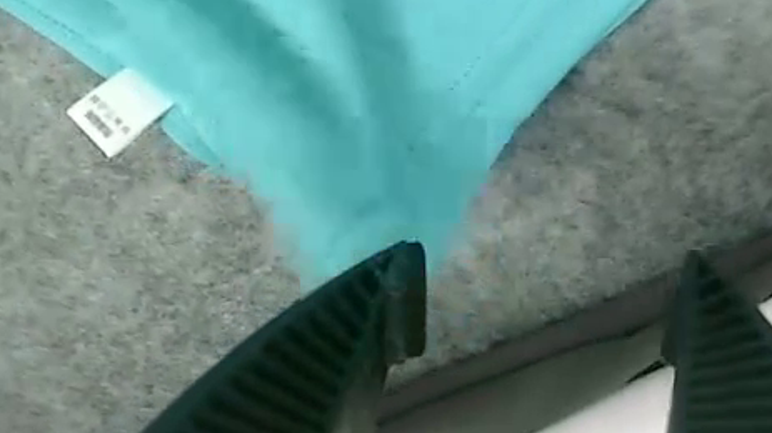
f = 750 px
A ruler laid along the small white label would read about 2.1cm.
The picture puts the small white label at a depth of 18.3cm.
